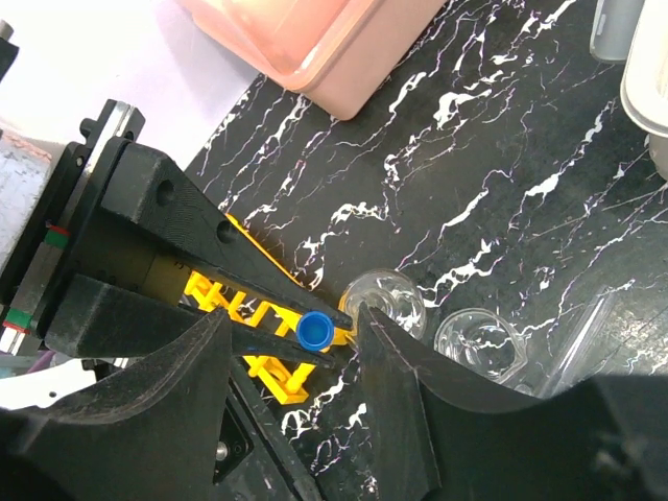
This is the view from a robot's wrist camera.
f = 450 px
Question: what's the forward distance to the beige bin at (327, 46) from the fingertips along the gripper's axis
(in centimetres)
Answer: 31.7 cm

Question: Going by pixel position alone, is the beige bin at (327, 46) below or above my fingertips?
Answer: above

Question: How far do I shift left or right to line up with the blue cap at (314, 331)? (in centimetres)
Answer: right 1.2 cm

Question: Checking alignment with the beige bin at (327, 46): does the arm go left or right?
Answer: right

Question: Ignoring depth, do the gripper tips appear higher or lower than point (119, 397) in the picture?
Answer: higher

